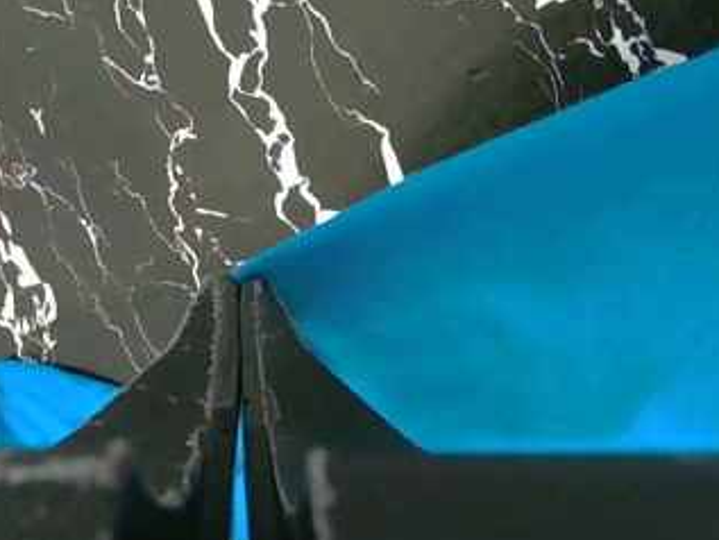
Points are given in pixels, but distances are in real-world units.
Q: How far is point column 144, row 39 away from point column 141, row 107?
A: 3.1 centimeters
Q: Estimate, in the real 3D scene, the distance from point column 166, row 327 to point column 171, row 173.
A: 7.3 centimeters
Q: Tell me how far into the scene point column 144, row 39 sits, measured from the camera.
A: 38.1 centimeters
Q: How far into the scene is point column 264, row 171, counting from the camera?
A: 35.7 centimeters
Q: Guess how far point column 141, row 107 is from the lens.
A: 39.1 centimeters
